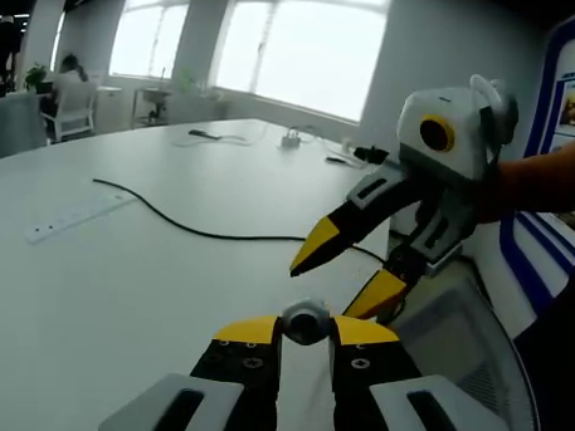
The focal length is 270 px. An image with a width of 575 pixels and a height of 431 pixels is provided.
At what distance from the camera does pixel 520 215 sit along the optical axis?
4.721 feet

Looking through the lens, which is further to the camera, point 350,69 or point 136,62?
point 136,62

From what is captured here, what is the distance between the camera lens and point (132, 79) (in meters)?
3.239

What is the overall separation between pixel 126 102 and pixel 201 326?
357.4cm

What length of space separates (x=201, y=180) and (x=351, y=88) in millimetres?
2001

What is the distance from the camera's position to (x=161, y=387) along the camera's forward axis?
5.6 cm

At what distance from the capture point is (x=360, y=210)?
20.0 centimetres

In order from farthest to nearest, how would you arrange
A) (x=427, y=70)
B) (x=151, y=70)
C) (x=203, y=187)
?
(x=151, y=70) > (x=427, y=70) > (x=203, y=187)

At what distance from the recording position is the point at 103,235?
1.399 feet

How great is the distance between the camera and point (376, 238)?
0.685 m

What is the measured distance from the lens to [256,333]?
0.311 ft

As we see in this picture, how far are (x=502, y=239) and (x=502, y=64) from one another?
5.044 ft

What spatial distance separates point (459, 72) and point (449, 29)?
0.420 m

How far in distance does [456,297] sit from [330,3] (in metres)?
2.780

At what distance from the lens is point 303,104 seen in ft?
8.145

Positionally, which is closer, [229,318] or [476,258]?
[229,318]

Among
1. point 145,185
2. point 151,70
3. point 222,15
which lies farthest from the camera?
point 151,70

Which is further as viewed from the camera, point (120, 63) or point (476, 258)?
point (120, 63)

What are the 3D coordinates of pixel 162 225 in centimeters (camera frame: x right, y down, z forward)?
(-26.1, 2.4, 51.5)

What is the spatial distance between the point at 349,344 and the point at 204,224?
1.699 feet

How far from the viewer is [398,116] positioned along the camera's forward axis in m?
2.081

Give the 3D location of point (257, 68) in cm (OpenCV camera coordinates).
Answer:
(-34.8, -157.9, 255.0)

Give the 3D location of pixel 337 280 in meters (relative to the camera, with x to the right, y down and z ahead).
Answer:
(0.095, 0.126, 0.492)
